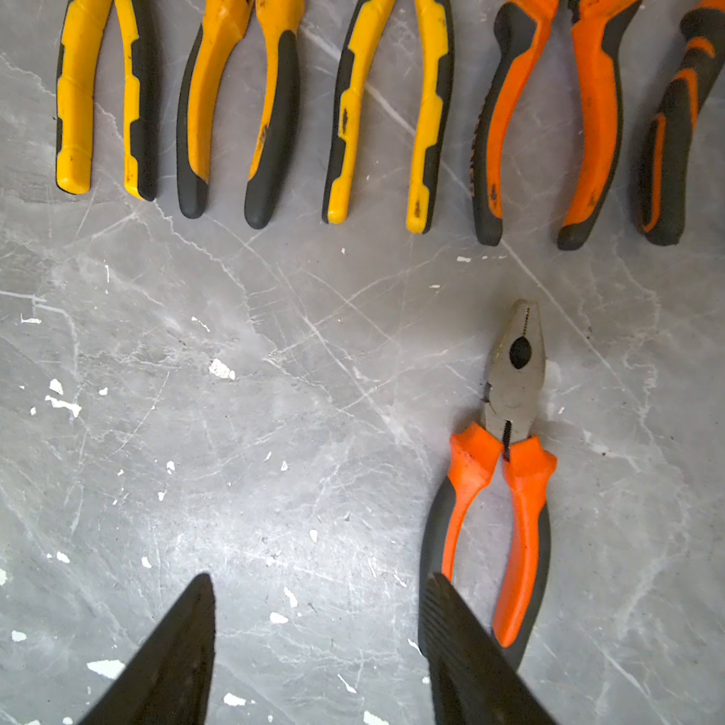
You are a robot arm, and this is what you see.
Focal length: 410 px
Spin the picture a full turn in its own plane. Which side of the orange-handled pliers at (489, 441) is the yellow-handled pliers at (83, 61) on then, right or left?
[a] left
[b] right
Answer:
a
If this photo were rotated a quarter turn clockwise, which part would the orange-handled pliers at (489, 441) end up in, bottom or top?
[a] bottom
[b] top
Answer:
a
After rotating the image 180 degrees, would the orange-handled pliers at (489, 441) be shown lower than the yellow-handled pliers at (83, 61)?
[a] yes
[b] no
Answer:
b
